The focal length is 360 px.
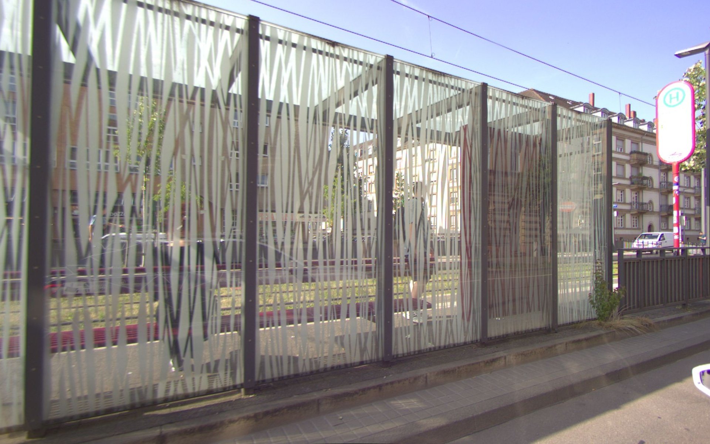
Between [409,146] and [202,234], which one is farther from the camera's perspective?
[409,146]

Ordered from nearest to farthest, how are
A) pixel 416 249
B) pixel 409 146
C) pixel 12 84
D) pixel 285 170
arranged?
pixel 12 84 < pixel 285 170 < pixel 409 146 < pixel 416 249

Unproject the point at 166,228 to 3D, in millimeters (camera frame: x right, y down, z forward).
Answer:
(-1362, 24, 2590)

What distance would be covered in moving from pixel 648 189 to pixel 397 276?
207 feet

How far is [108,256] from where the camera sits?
89.4 inches

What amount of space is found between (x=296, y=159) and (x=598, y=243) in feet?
14.5

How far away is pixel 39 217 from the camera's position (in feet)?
6.71

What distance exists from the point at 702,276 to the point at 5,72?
915cm

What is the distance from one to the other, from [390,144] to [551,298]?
8.92 feet

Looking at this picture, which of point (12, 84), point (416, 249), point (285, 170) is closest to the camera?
point (12, 84)

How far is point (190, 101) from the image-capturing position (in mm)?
2440

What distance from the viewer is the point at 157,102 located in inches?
92.4

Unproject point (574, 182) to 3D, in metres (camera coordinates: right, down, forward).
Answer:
(2.76, -0.52, 4.64)

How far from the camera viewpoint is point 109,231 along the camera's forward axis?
2180mm

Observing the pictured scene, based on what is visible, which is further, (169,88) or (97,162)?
(169,88)

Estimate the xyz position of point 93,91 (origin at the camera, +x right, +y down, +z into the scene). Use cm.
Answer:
(-161, -78, 221)

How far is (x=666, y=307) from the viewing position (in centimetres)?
562

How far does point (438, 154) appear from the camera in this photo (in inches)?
140

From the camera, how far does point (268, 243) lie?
2.70 m

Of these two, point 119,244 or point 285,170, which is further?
point 285,170

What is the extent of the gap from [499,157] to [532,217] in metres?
0.88

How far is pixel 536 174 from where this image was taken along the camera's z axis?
4445 mm

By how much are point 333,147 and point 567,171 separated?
317 centimetres
